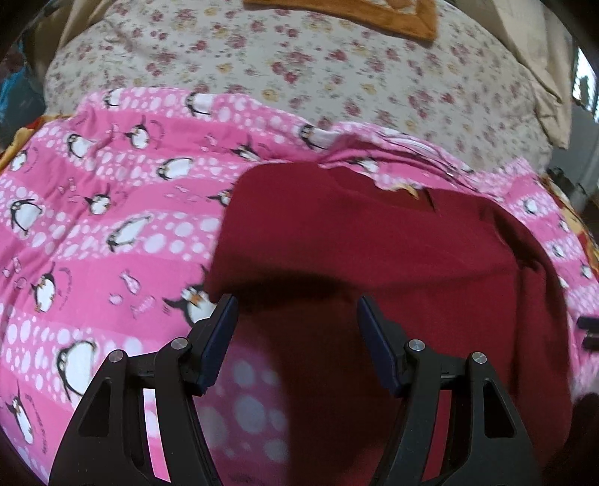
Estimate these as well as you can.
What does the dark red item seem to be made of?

It looks like soft knit or sweatshirt-type fabric.

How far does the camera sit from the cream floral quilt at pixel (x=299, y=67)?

298 mm.

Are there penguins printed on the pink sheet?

Yes, lots of them.

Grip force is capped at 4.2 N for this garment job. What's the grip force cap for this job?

The grip force cap is 4.2 N.

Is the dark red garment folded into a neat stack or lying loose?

It's lying loosely spread out, not folded into a neat stack.

